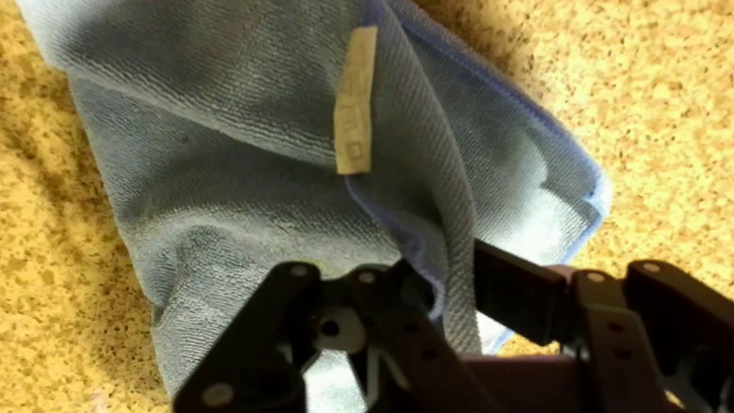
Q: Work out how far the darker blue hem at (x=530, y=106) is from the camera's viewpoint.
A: Roughly 231 millimetres.
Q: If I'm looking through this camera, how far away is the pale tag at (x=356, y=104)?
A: Roughly 160 millimetres.
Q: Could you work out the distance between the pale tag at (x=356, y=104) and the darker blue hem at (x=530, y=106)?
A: Roughly 111 millimetres.
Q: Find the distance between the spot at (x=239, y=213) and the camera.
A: Roughly 207 millimetres.
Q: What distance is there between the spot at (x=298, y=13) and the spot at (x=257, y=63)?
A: Roughly 27 millimetres.
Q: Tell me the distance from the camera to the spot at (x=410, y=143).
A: Roughly 155 millimetres.
